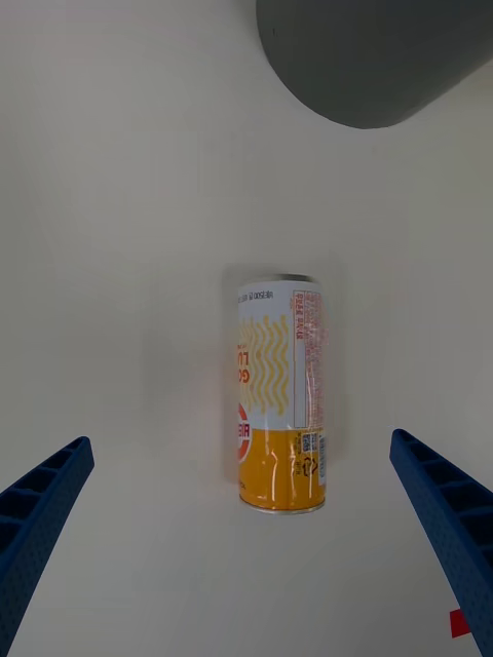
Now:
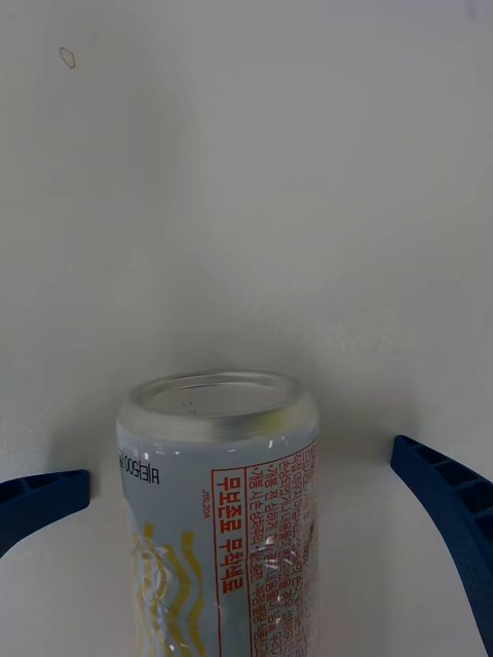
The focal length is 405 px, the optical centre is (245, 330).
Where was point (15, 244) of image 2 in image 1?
[179, 224]
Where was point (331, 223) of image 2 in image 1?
[318, 227]
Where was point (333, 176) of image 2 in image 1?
[319, 208]
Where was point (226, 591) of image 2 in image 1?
[297, 338]
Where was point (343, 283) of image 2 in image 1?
[324, 254]
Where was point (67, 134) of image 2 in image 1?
[205, 179]
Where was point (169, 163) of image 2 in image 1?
[250, 196]
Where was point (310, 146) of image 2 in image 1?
[309, 195]
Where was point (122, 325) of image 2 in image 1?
[226, 265]
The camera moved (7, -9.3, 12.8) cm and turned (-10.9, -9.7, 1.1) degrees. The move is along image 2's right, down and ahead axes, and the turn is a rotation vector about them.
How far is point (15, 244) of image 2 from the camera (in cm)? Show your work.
Match in image 1: (179, 224)
Lens distortion: small
Corrected for the turn = (179, 224) rotated by (10.9, 9.7, -1.1) degrees = (243, 139)
Shift in x = 243 - 15 = 228 px
Pixels from centre = 243 - 245 = -2 px
Depth = (focal length × move right - pixels from centre × move ahead) / shift = (405 × 7 - (-2) × 12.8) / 228 = (2835 - (-25.6)) / 228 = 2860.6 / 228 = 12.5 cm
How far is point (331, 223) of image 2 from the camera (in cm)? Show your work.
Match in image 1: (318, 227)
Lens distortion: small
Corrected for the turn = (318, 227) rotated by (10.9, 9.7, -1.1) degrees = (397, 130)
Shift in y = 130 - 223 = -93 px
Pixels from centre = 130 - 330 = -200 px
Depth = (focal length × move down - pixels from centre × move ahead) / shift = (405 × (-9.3) - (-200) × 12.8) / (-93) = (-3766.5 - (-2560)) / (-93) = -1206.5 / (-93) = 13.0 cm
